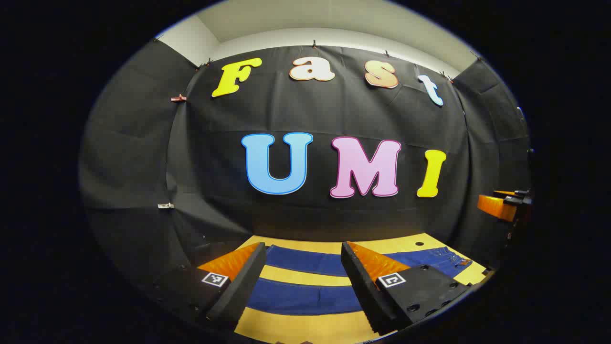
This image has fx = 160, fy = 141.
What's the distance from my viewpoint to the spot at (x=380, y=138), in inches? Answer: 25.0 in
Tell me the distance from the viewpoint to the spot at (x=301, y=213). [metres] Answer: 0.707 m
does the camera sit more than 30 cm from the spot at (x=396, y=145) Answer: Yes
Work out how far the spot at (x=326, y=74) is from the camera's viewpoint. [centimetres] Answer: 62.4 cm
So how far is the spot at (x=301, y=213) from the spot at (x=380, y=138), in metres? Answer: 0.551 m
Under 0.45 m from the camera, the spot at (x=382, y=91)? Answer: No
